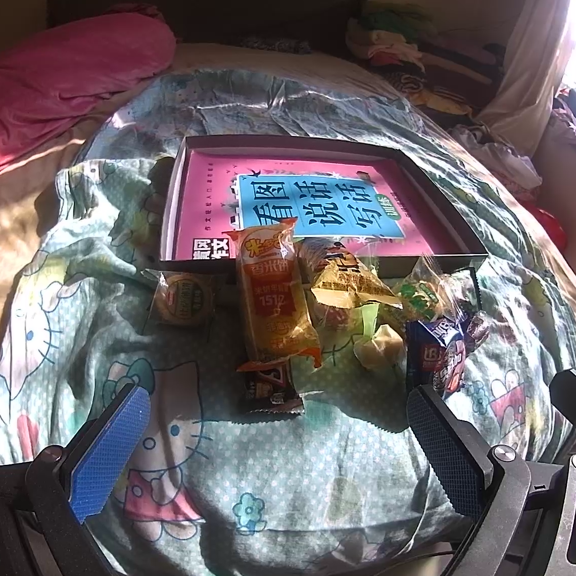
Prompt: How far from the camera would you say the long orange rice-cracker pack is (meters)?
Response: 0.178 metres.

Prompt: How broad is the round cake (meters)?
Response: 0.040 metres.

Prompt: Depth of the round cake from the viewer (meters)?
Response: 0.193 metres.

